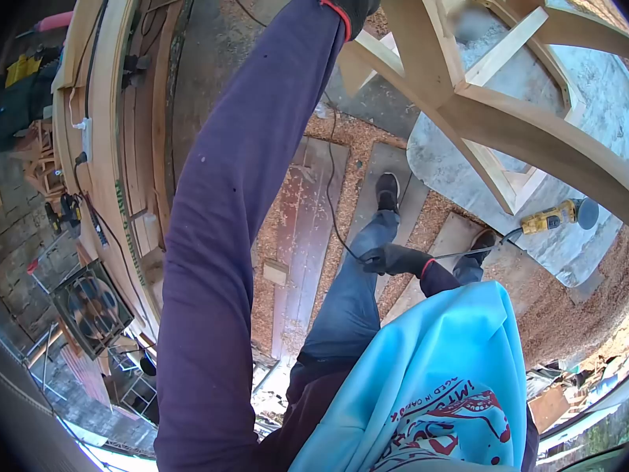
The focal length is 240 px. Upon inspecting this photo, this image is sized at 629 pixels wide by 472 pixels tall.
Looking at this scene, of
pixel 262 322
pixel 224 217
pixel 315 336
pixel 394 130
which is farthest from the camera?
pixel 262 322

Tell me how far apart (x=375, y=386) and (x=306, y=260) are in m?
1.27

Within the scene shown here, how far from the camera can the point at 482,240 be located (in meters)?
0.93

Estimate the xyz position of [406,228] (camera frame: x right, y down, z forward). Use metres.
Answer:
(0.442, -0.037, 1.111)

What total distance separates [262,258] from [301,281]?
0.961 feet

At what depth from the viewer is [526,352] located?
3.523 feet

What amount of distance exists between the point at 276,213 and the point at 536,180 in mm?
1204

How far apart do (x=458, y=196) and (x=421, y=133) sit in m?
0.21

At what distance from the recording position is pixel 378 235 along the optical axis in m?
0.83

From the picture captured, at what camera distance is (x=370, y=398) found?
0.14 m

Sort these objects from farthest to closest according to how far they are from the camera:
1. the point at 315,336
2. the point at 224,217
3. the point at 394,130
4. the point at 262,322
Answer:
1. the point at 262,322
2. the point at 394,130
3. the point at 315,336
4. the point at 224,217

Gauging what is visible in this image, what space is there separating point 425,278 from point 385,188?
2.163ft

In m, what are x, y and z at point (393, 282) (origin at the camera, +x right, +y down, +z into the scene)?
(0.449, 0.266, 1.309)

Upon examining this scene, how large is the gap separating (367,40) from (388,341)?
481mm

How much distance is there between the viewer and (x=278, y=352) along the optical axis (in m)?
2.18

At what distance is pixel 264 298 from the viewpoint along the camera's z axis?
1.80 metres

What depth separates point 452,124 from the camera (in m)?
0.35

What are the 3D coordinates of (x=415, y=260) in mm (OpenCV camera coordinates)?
(212, 51, 477)

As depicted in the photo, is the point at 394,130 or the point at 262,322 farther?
the point at 262,322

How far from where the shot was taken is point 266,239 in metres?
1.45

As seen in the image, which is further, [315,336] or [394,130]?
[394,130]

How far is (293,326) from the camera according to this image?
72.37 inches
